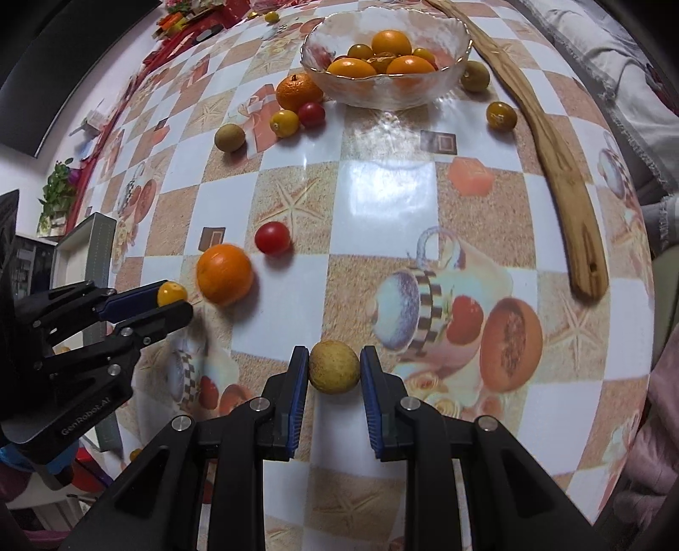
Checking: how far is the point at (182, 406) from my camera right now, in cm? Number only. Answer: 17.3
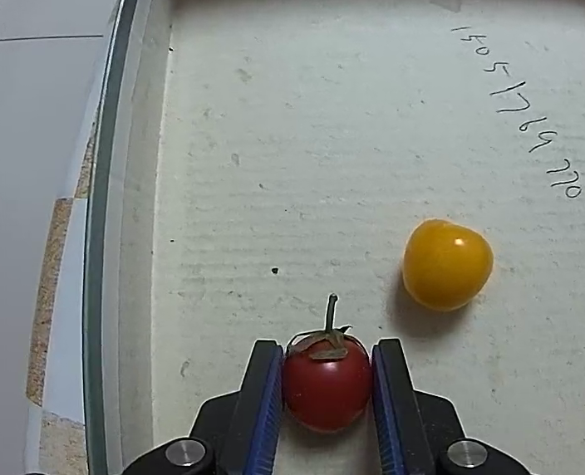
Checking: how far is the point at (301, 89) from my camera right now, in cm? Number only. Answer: 14.5
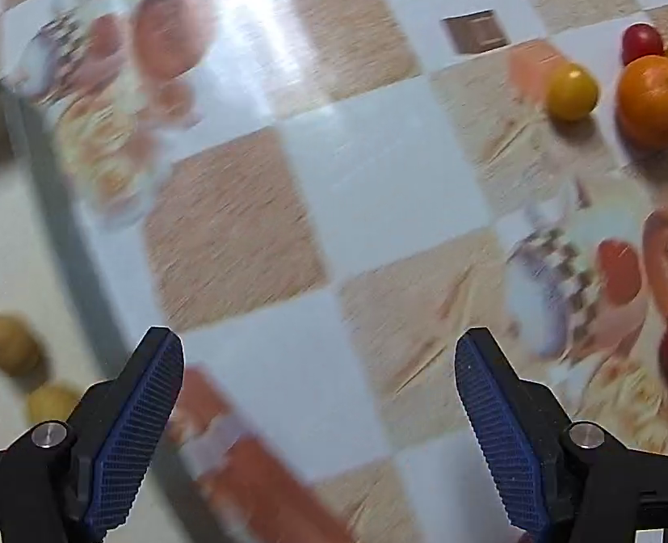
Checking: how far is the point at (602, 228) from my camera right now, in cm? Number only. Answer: 17.7
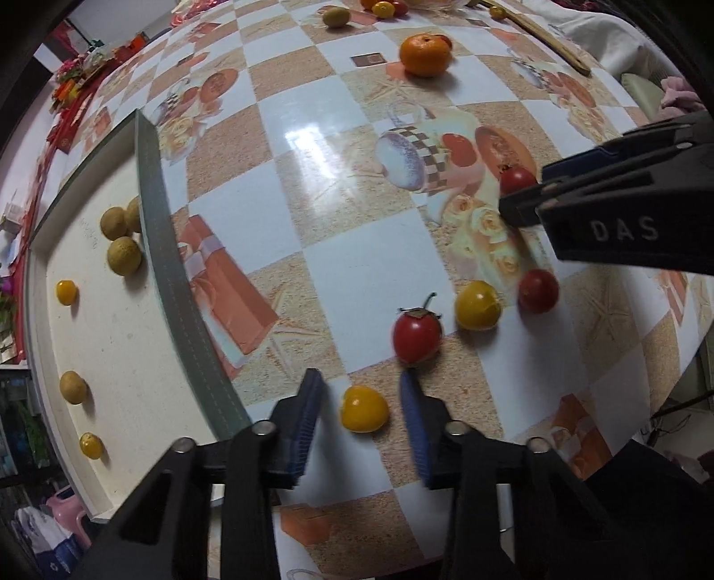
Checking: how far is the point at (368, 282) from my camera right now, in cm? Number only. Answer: 13.4
